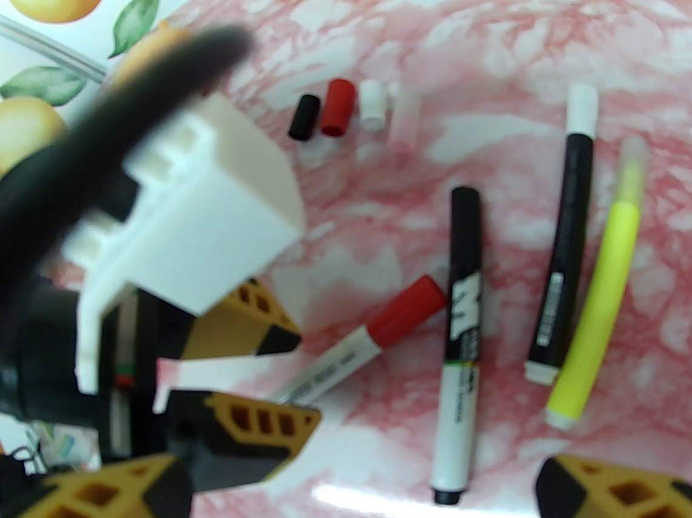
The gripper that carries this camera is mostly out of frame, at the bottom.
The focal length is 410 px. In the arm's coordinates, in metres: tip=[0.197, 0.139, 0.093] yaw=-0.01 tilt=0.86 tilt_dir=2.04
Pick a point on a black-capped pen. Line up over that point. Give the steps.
Black-capped pen: at (460, 339)
Spot straight below the gripper: (461, 450)
Error right in the image ~ 0.002 m
Error up in the image ~ 0.048 m
Image right, in the arm's axes = (cos(yaw), sin(yaw)) = (cos(-0.01), sin(-0.01)) = (1.000, -0.010)
Image up, in the arm's axes = (-sin(yaw), cos(yaw)) = (0.010, 1.000)
Move = error right * image right + error up * image up = 0.002 * (1.000, -0.010) + 0.048 * (0.010, 1.000) = (0.002, 0.048) m
Target = tip + move = (0.197, 0.139) + (0.002, 0.048) = (0.199, 0.187) m
Distance to move = sqrt(0.002**2 + 0.048**2) = 0.048 m
Lined up to begin with (within 0.02 m)? 0.048 >= 0.02, so no
